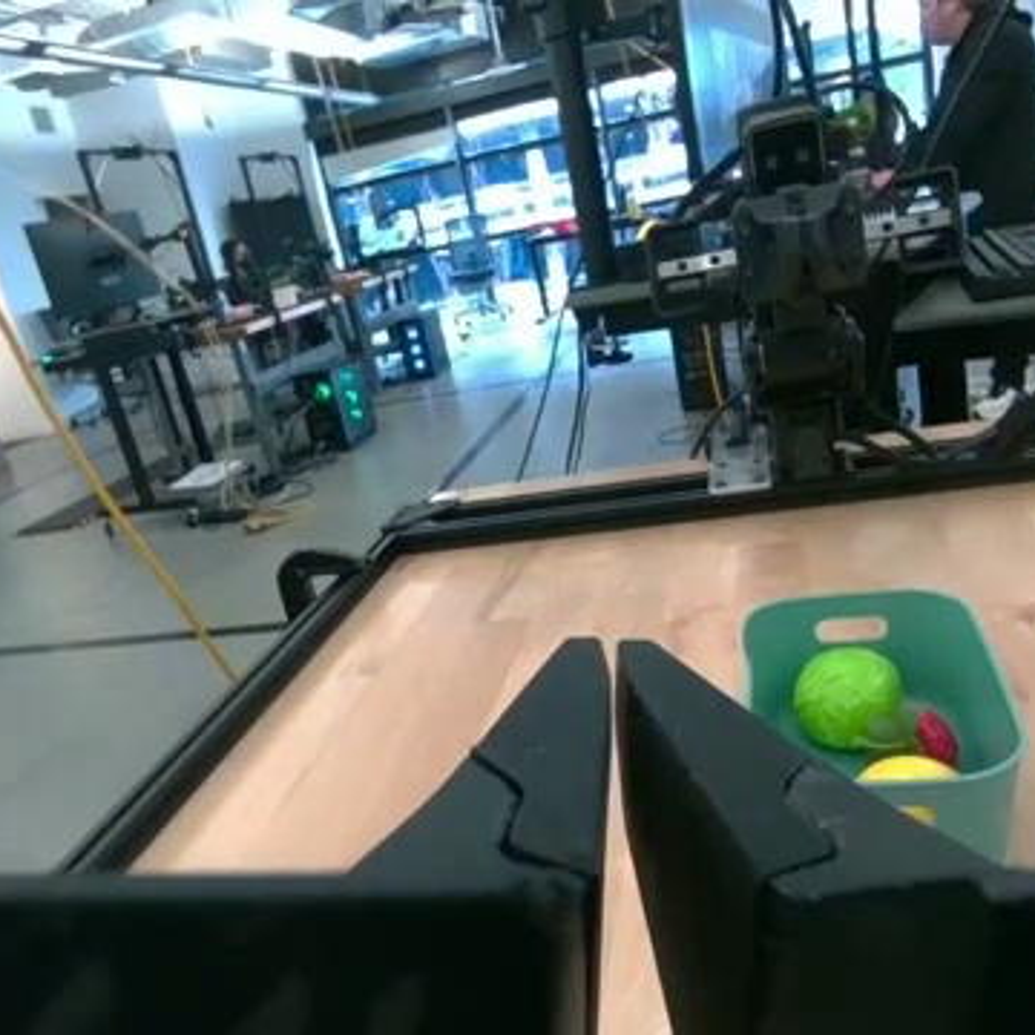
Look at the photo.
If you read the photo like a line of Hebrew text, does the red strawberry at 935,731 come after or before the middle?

before

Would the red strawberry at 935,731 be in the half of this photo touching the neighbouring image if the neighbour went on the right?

yes

